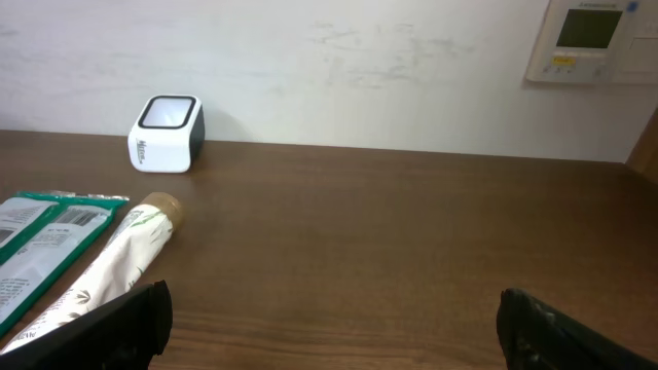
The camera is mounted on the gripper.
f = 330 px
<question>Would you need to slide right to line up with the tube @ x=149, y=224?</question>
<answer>No</answer>
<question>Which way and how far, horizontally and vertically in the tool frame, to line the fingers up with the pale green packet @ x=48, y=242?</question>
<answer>28.5 centimetres to the left, then 12.3 centimetres down</answer>
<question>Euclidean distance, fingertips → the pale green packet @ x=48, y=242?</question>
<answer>Around 37.4 centimetres</answer>
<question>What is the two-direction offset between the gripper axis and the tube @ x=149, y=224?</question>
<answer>17.7 centimetres to the left, then 10.2 centimetres down</answer>
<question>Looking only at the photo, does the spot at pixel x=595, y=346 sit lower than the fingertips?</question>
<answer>Yes</answer>
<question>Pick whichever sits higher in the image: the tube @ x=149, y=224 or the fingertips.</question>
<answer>The tube @ x=149, y=224</answer>
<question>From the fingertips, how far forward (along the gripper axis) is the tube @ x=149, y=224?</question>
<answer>Around 21.0 centimetres</answer>
